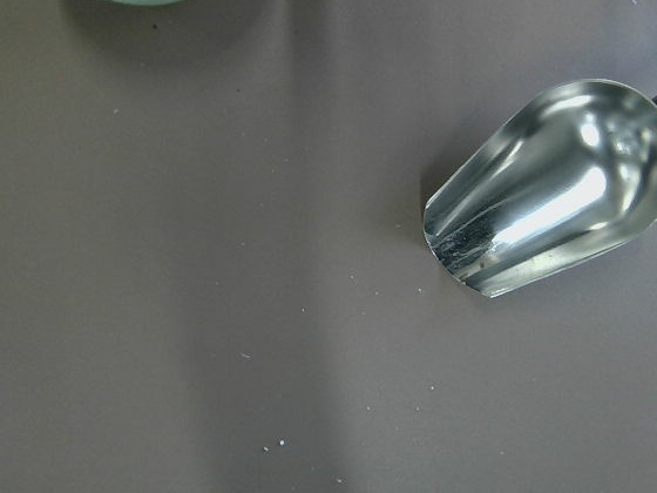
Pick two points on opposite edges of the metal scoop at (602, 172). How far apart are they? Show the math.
Physical size ~ 9.8 cm
Edges: (566, 84), (630, 240)
Size in the image = sqrt((630 - 566)**2 + (240 - 84)**2) = 169 px
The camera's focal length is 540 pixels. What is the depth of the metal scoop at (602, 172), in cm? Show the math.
Depth = focal length * physical size / size in the image = 540 * 9.8 / 169 = 31.3 cm
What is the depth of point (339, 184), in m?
0.344
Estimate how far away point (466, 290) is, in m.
0.346
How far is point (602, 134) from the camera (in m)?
0.312
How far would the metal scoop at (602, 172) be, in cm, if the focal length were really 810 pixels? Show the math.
Depth = focal length * physical size / size in the image = 810 * 9.8 / 169 = 47.0 cm
